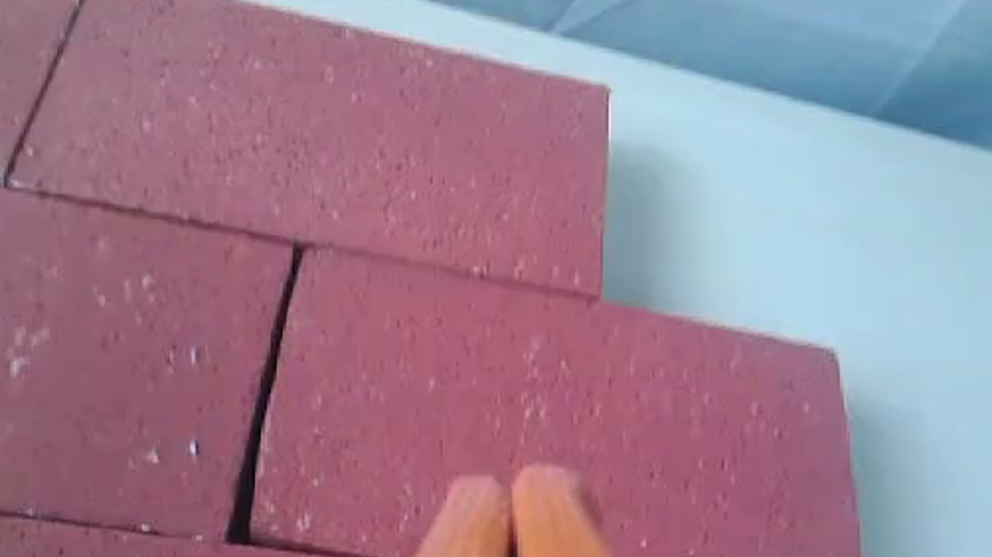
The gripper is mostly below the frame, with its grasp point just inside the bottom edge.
How far are the pincers' tips from the brick seen at column 200, row 107? No need to be exact. 34 centimetres
